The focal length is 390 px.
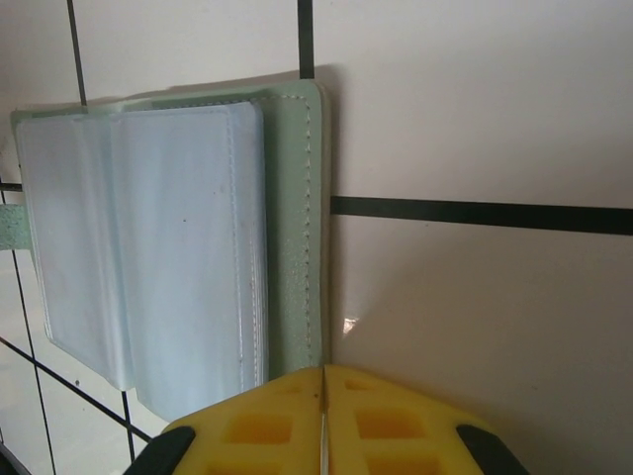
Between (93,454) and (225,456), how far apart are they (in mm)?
186

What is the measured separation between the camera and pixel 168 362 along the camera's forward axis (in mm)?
123

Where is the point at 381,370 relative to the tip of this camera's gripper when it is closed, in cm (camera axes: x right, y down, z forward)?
(1.2, -0.6, -0.8)

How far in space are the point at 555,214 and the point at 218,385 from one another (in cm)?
9.3

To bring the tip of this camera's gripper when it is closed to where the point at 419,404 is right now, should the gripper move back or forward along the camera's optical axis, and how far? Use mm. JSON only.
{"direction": "back", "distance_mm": 22}

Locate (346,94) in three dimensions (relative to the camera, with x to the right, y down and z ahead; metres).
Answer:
(0.006, -0.030, 0.078)

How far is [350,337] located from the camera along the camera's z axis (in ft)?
0.29

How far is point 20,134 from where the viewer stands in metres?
0.16

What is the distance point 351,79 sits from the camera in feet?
0.25

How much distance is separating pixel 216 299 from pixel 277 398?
3.7 centimetres

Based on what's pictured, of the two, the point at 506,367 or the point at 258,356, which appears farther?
the point at 258,356

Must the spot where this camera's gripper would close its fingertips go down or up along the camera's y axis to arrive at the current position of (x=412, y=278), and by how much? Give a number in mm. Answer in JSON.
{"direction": "up", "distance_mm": 27}

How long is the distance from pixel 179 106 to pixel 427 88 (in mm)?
69

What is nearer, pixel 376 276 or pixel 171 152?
pixel 376 276

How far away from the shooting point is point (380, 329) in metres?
0.08

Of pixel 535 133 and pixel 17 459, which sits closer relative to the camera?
pixel 535 133

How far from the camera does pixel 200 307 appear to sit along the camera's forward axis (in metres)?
0.11

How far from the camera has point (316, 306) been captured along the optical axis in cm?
9.1

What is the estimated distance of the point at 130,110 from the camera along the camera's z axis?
0.394 ft

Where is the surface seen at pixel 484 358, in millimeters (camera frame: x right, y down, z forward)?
(31, 22, 72)

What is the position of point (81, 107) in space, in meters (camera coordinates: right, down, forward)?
(-0.084, -0.048, 0.139)

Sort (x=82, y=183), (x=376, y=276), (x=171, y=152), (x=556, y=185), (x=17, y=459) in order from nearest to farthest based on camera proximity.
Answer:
(x=556, y=185)
(x=376, y=276)
(x=171, y=152)
(x=82, y=183)
(x=17, y=459)

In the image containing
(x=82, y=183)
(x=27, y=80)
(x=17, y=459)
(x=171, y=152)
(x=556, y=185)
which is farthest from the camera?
(x=17, y=459)

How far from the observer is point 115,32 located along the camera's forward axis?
0.12m

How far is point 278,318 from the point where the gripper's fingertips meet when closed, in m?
0.02

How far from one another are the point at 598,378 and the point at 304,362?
59 mm

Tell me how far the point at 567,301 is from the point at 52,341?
0.21 meters
